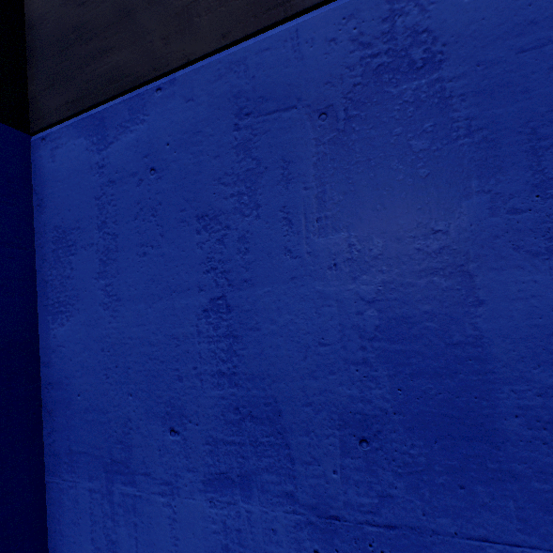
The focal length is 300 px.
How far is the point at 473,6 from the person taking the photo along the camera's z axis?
1239mm

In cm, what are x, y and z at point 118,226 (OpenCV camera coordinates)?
(-98, -31, 191)

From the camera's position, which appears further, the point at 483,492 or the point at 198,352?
the point at 198,352

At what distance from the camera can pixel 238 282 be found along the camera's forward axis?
1576mm

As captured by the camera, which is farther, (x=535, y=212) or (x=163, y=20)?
(x=163, y=20)

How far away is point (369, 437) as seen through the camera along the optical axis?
1.30 m

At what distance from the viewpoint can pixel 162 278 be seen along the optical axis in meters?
1.76

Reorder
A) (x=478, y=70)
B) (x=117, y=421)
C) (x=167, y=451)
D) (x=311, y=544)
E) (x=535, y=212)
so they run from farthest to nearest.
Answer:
(x=117, y=421) > (x=167, y=451) > (x=311, y=544) > (x=478, y=70) > (x=535, y=212)

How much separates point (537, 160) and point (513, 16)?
0.59 meters

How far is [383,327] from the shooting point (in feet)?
4.26

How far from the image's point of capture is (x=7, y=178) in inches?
82.5

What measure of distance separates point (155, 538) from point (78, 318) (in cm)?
138

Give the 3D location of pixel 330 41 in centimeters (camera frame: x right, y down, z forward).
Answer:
(26, -113, 146)

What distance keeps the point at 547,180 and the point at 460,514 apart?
134cm

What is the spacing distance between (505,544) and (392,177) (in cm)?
151

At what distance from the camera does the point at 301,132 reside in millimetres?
1489

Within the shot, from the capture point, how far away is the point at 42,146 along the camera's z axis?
7.27 feet

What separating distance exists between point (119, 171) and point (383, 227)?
1639 mm

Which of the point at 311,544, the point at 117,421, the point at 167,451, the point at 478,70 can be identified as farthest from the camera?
the point at 117,421

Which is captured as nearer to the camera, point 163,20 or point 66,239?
point 163,20

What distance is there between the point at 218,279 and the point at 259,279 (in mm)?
244

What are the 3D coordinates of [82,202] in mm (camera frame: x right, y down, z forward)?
(-1289, -491, 2037)

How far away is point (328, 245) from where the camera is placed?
141 centimetres
